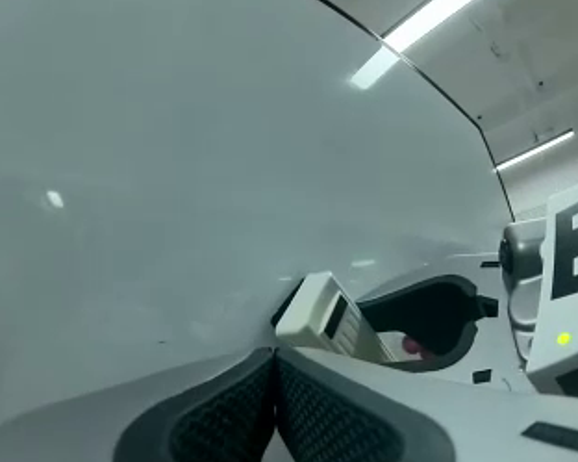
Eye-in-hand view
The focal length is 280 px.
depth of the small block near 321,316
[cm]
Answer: It's about 16.9 centimeters away.
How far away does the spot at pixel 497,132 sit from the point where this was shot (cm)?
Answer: Approximately 420.0 centimeters.
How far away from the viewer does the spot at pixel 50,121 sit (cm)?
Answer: Roughly 13.4 centimeters.
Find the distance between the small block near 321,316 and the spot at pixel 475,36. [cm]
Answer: Roughly 394.9 centimeters in a straight line.
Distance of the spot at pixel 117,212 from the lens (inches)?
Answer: Close to 5.9 inches.
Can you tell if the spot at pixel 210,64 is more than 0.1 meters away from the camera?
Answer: Yes.
